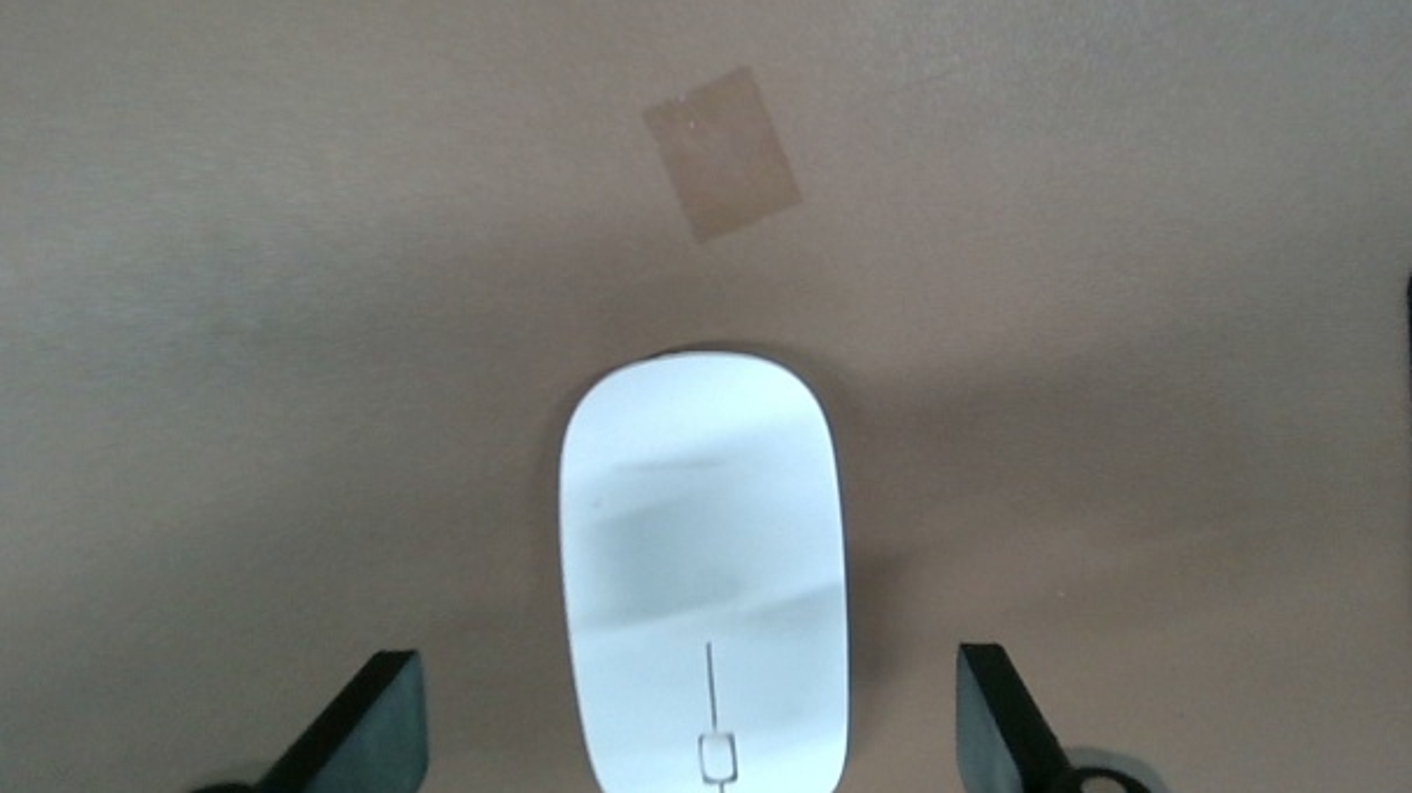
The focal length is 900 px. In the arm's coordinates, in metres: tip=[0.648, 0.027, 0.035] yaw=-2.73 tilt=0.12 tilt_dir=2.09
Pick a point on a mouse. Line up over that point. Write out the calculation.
Mouse: pixel (701, 498)
Where the gripper would land: (700, 595)
Offset right in the picture ≈ 0.001 m
Offset up in the picture ≈ 0.020 m
Picture right, in the arm's axes = (cos(yaw), sin(yaw)) = (cos(-2.73), sin(-2.73)) = (-0.916, -0.400)
Picture up, in the arm's axes = (-sin(yaw), cos(yaw)) = (0.400, -0.916)
Move = offset right × picture right + offset up × picture up = 0.001 × (-0.916, -0.400) + 0.020 × (0.400, -0.916) = (0.007, -0.019) m
New position = tip + move = (0.648, 0.027) + (0.007, -0.019) = (0.655, 0.008) m
Distance to move = √(0.007² + (-0.019)²) = 0.02025 m
Lined up to begin with (within 0.02 m)? 0.02025 ≥ 0.02, so no
